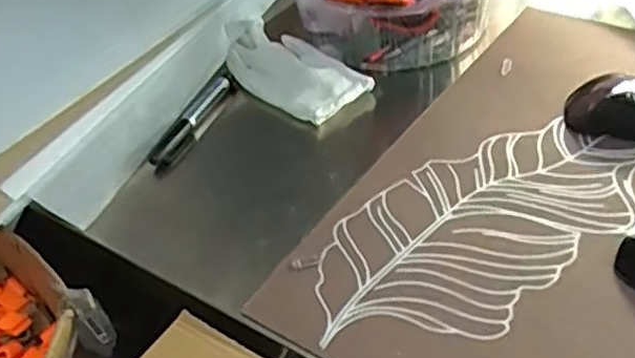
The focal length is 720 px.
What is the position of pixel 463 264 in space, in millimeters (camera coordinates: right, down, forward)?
(108, 63, 528)

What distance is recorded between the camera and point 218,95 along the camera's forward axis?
0.720m

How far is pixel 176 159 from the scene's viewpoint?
2.161ft

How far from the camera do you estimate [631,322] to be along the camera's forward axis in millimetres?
472

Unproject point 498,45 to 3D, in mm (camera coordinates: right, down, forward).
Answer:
(190, -140, 753)

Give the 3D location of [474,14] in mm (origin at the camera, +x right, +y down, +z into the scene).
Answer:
(173, -181, 787)

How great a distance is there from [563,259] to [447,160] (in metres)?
0.140

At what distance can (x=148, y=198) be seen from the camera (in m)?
0.653

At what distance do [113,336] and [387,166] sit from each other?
260mm

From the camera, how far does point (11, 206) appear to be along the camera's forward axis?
1.898ft

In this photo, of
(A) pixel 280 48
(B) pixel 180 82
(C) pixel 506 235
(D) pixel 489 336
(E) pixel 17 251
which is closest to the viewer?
(D) pixel 489 336

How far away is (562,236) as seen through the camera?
21.06 inches

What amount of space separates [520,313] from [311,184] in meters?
0.207

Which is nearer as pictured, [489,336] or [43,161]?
[489,336]

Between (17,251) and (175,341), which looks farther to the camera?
(17,251)

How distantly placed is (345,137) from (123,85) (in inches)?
8.43

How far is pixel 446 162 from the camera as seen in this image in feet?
2.013

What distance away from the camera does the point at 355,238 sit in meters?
0.556

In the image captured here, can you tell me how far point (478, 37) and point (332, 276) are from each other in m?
0.360

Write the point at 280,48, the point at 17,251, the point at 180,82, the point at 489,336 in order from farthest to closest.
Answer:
1. the point at 280,48
2. the point at 180,82
3. the point at 17,251
4. the point at 489,336

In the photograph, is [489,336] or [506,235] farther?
[506,235]

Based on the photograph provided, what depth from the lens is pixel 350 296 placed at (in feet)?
1.683

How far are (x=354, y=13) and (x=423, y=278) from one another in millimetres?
317
